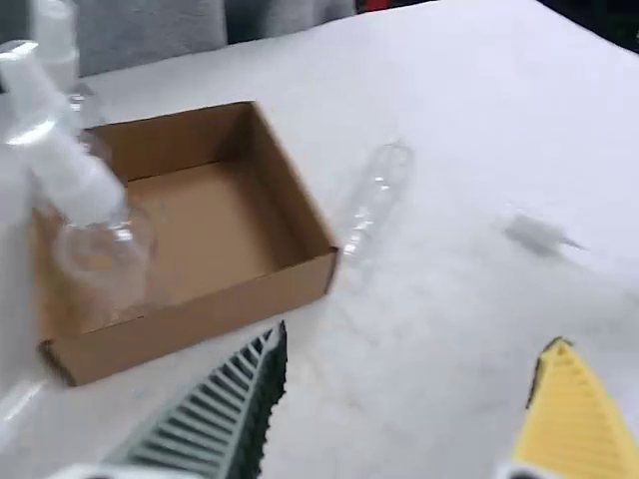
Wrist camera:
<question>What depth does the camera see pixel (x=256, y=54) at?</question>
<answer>46.9 centimetres.</answer>
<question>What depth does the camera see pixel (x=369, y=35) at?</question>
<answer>51.3 centimetres.</answer>
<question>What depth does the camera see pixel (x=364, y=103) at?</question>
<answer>42.8 centimetres.</answer>
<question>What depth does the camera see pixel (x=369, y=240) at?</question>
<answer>32.6 centimetres.</answer>
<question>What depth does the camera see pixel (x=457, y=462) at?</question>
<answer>24.4 centimetres.</answer>
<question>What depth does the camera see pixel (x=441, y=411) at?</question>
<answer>25.5 centimetres.</answer>
